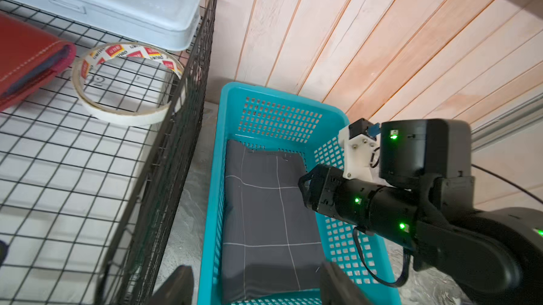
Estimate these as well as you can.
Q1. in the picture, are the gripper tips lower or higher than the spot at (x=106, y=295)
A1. higher

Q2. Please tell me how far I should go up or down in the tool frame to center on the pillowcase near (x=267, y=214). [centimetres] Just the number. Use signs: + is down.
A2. 15.1

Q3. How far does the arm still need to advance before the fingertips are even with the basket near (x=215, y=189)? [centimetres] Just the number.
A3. 15.6

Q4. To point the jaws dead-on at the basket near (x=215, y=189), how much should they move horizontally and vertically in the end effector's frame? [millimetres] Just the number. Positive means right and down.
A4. -56, 72

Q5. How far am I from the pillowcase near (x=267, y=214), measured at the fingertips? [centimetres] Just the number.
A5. 24.8

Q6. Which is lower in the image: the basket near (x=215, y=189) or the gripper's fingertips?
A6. the gripper's fingertips

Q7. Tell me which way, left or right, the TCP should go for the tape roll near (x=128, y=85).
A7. left

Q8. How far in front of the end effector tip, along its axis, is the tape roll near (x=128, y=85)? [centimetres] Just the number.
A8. 12.3

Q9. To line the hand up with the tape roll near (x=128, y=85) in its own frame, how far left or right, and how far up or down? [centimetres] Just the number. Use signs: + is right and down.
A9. -11.4, -5.7

